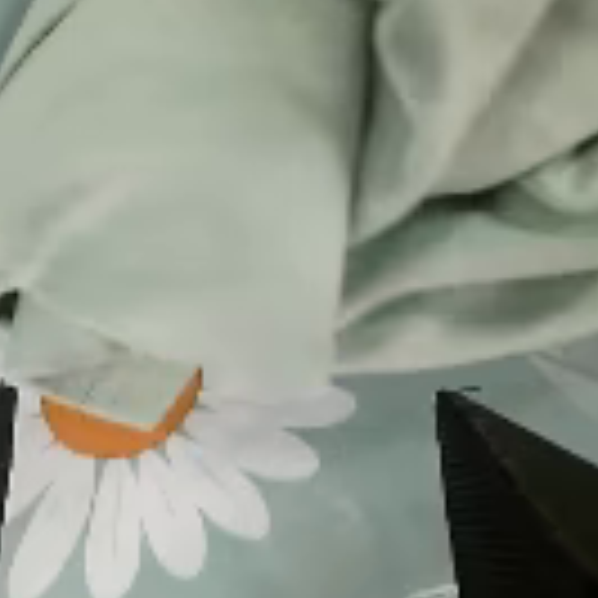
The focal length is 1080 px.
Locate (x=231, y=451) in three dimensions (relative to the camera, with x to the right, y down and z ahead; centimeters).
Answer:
(-1.7, 3.8, 26.9)

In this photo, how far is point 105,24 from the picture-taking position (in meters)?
0.21

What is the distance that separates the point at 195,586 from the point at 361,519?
4.8cm

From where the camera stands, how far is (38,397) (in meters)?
0.24

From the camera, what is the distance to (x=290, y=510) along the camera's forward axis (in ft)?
0.93

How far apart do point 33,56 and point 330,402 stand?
116 mm

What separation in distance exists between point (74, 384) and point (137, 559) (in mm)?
56

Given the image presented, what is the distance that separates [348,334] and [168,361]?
46 millimetres

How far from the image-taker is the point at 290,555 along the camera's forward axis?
29.1 cm

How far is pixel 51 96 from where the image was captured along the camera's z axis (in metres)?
0.21

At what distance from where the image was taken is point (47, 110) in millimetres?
215

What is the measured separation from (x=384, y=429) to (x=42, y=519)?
9.1 centimetres

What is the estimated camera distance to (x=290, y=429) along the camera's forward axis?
0.899ft

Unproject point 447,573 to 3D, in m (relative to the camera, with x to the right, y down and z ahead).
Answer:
(0.042, 0.079, 0.316)

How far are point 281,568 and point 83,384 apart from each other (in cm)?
8.5

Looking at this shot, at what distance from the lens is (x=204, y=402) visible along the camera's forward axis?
26.0cm

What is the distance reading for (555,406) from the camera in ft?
1.01

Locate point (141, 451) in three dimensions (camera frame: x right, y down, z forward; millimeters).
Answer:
(-38, 37, 258)
